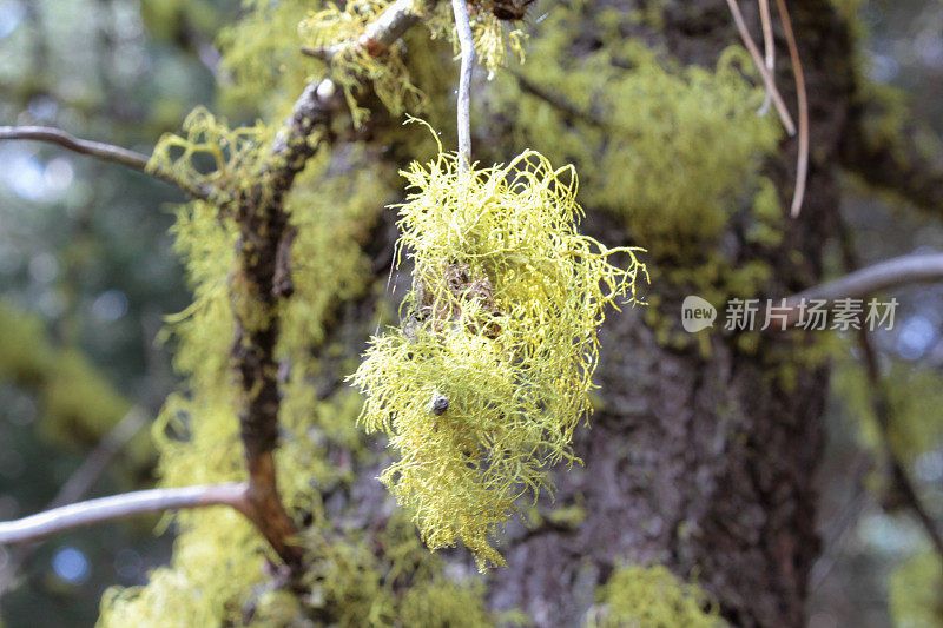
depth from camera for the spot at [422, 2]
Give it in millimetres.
293mm.
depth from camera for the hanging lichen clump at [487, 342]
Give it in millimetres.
245mm.
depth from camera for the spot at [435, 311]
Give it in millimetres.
249mm.
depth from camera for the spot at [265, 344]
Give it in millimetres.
345mm.
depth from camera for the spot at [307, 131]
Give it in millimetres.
319mm.
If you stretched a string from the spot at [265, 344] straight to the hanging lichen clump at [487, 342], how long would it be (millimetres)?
120mm.
